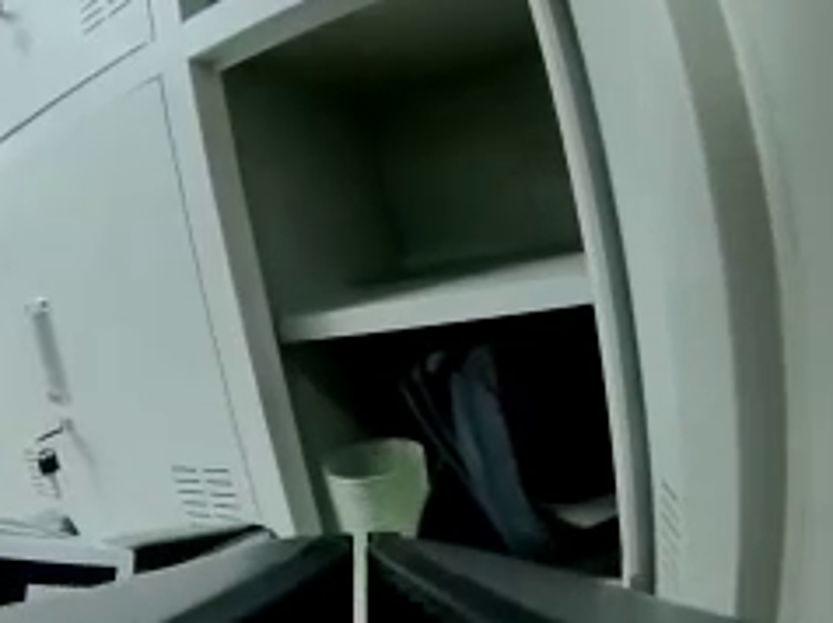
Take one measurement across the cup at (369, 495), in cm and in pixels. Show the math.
Real size ≈ 7.5 cm
Endpoints: (329, 504), (428, 482)
Size in the image = sqrt((428 - 329)^2 + (504 - 482)^2) = 101 px
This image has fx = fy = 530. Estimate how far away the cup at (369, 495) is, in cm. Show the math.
Depth = focal length * real size / size in the image = 530 * 7.5 / 101 = 39.4 cm
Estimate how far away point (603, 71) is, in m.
0.225
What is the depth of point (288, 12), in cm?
32.8
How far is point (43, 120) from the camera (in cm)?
45.3
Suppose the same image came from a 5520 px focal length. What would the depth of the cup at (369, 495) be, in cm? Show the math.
Depth = focal length * real size / size in the image = 5520 * 7.5 / 101 = 409.9 cm
